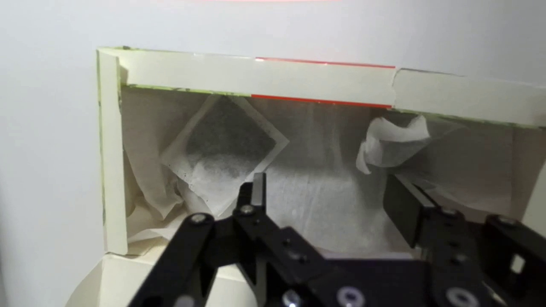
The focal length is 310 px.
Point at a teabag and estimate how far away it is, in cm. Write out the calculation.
Location: (228, 143)
Edge pixels: (187, 184), (257, 111)
Size in pixels = √((257 − 187)² + (184 − 111)²) = 101 px
True size ≈ 8.0 cm
Distance from the camera = focal length × true size ÷ size in pixels = 310 × 8.0 ÷ 101 = 24.6 cm
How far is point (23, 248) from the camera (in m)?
0.374
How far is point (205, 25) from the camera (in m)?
0.279
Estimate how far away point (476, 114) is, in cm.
14.8
